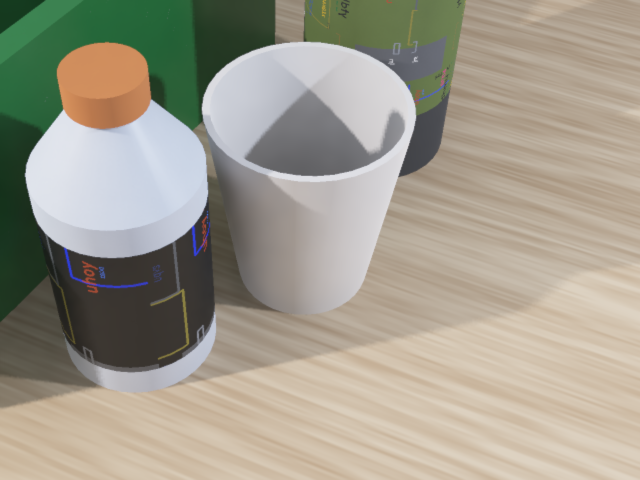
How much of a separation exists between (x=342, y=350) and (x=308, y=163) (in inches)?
3.53

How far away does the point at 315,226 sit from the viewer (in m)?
0.40

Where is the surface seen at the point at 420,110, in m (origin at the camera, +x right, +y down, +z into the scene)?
(0.049, -0.063, 0.486)

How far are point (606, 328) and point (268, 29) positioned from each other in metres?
0.25

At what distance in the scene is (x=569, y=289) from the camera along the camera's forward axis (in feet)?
1.54

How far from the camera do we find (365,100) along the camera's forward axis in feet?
1.43

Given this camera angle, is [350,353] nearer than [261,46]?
Yes

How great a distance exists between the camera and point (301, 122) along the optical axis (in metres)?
0.45

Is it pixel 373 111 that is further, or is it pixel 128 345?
pixel 373 111

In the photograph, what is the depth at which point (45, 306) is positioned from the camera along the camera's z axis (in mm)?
450

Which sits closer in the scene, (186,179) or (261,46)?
(186,179)

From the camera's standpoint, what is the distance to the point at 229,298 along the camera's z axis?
1.500 ft

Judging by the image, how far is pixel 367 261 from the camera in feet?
1.46

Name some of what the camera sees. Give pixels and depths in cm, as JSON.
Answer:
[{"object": "cup", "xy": [306, 133], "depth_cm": 45.6}]

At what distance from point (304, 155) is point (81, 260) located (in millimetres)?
138

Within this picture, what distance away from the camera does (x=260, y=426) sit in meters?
0.41

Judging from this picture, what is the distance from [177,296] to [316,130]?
11.3 cm

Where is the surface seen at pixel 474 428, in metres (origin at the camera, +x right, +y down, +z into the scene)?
(0.064, 0.078, 0.416)
